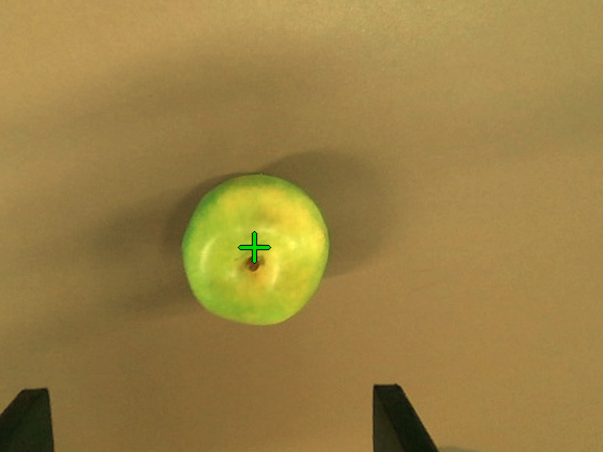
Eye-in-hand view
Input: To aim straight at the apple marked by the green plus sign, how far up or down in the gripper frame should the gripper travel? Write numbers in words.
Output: two centimetres up
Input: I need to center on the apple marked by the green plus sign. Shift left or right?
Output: right
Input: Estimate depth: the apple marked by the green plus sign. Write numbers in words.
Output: twenty-eight centimetres
